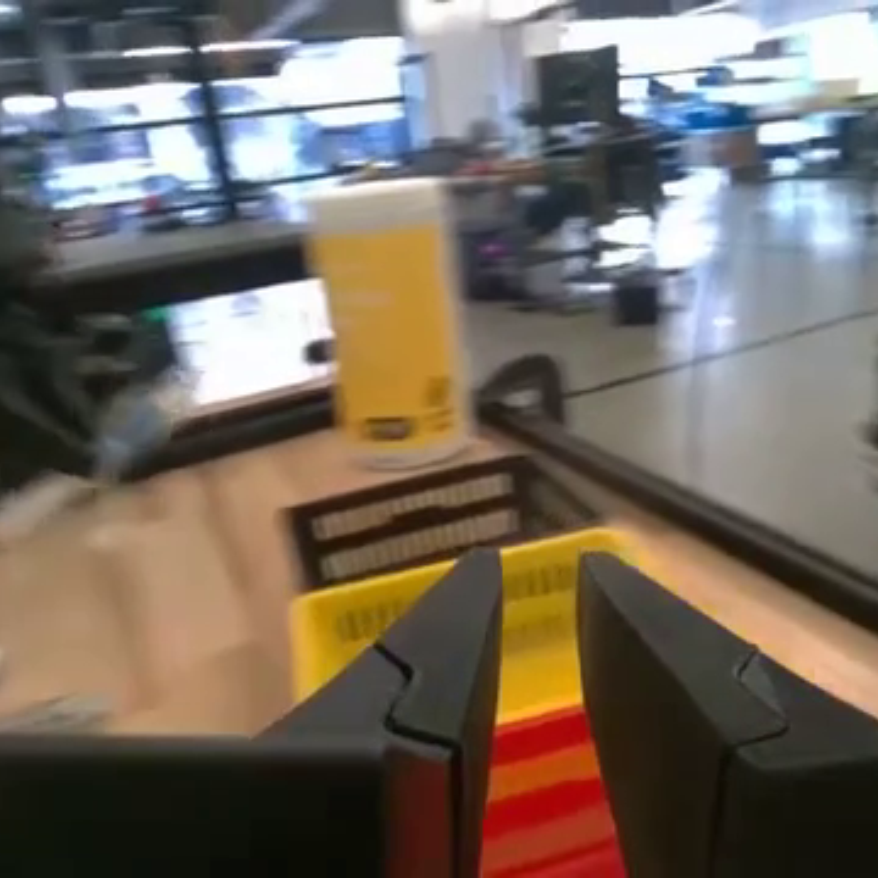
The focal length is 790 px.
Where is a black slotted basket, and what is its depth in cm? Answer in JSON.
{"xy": [389, 528], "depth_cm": 47.2}
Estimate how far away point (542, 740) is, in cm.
26.1
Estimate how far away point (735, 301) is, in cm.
447.5
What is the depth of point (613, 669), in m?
0.086
